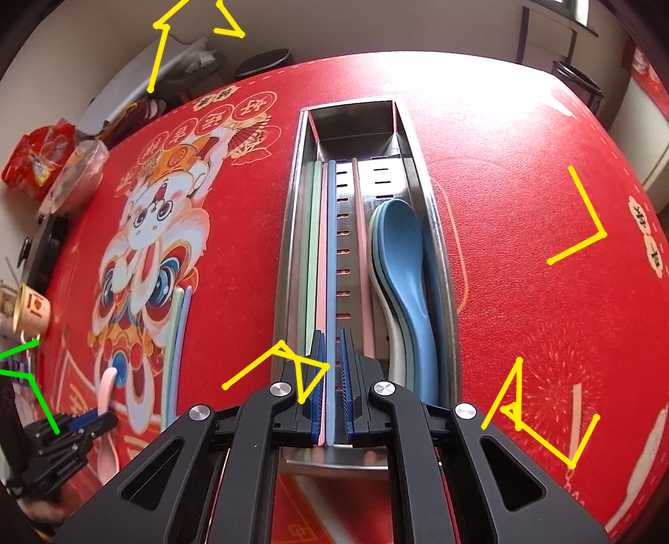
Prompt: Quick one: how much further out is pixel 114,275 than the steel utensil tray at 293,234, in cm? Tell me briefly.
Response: About 8.8 centimeters further away.

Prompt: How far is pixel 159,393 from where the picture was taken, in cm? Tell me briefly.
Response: 17.7 centimeters.

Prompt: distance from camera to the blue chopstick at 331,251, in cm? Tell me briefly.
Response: Depth: 18.9 centimeters.

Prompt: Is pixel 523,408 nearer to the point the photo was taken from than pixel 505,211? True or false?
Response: True

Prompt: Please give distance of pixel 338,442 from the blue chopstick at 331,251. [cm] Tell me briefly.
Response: Looks like 13.2 centimeters.

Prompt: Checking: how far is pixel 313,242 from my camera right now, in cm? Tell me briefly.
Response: 18.8 centimeters, roughly.

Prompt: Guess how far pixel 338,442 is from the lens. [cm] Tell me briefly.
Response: 13.8 centimeters or so.

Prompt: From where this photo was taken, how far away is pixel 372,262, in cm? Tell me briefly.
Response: About 15.5 centimeters.

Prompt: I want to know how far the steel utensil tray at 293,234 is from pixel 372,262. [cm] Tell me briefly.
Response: About 5.2 centimeters.

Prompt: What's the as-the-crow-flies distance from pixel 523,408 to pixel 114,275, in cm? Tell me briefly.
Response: 43.3 centimeters

